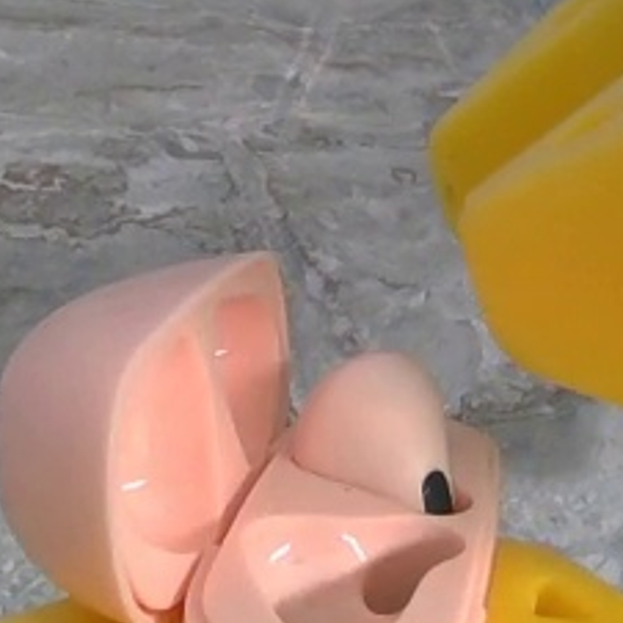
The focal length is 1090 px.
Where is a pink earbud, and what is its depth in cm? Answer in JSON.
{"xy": [373, 431], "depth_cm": 8.8}
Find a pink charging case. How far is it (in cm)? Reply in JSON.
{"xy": [164, 492], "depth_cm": 7.7}
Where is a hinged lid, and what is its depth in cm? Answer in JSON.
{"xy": [139, 409], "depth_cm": 7.3}
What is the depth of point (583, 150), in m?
0.078
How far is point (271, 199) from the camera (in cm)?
46.1
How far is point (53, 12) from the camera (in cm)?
51.7
